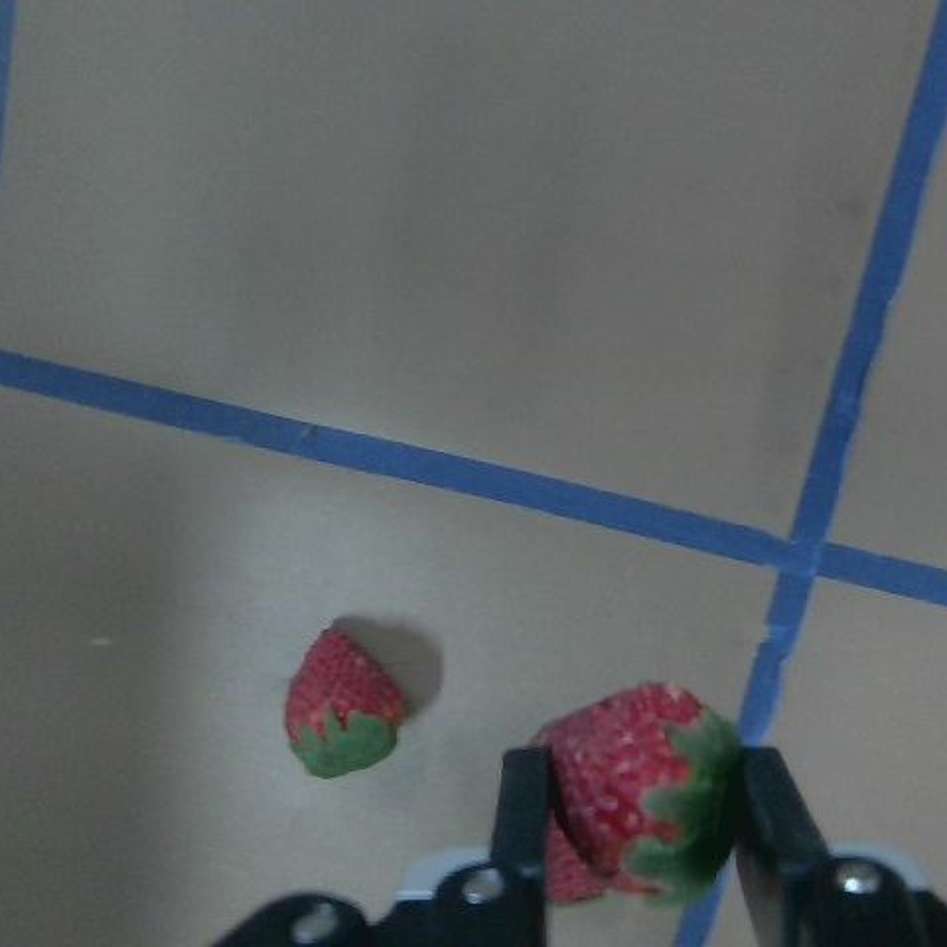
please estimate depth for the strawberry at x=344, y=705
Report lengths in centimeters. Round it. 24 centimeters
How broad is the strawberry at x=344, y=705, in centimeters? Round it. 3 centimeters
